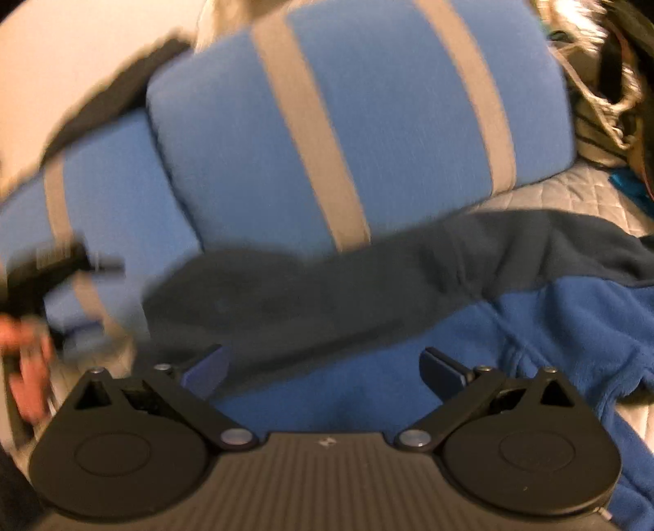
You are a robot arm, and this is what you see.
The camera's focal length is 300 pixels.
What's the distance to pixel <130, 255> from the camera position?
approximately 13.0 inches
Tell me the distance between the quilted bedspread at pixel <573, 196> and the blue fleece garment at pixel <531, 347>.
approximately 10.3 inches
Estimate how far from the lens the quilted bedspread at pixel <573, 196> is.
approximately 11.6 inches
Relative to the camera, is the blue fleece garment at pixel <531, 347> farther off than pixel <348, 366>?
no
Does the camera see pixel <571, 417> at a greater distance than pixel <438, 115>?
no
